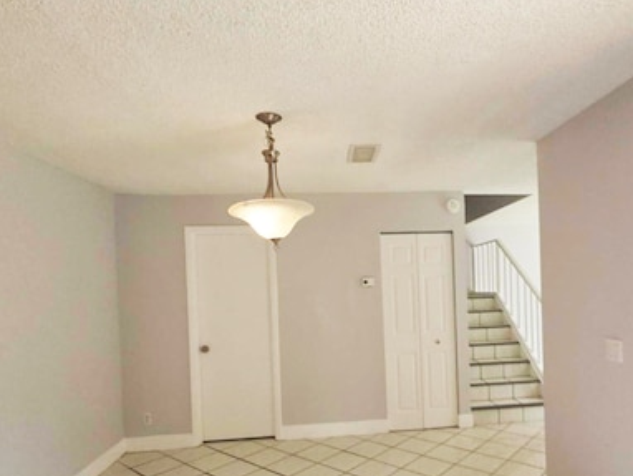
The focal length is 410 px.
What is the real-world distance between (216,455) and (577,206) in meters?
3.52

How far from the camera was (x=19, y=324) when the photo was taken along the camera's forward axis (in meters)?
2.79

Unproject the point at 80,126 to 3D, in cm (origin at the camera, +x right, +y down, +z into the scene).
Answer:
(-128, -58, 259)

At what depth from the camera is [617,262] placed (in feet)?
6.11

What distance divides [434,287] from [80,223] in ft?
10.4

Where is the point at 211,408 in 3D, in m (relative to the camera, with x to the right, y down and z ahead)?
(-0.99, 1.71, 4.00)

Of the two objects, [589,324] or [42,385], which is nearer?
[589,324]

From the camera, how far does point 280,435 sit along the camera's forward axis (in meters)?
3.88

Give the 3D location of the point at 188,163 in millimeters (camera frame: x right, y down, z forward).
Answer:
(-887, -501, 3227)

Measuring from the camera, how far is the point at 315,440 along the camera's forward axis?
3.79 meters

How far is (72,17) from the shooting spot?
1619 mm

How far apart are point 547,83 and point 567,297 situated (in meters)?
1.21

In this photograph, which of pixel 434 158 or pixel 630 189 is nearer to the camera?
pixel 630 189

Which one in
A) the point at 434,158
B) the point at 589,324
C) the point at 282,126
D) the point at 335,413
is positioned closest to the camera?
the point at 589,324

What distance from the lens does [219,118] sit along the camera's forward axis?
244 centimetres

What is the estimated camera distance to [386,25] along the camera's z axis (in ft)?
5.16

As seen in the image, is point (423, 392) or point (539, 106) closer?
point (539, 106)

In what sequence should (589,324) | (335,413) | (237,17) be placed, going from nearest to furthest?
(237,17) < (589,324) < (335,413)

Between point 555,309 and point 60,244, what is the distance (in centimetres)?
352

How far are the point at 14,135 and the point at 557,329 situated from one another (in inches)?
136

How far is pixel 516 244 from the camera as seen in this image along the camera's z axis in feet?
22.8

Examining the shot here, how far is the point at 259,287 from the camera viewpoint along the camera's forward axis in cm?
416

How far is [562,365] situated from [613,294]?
64 cm
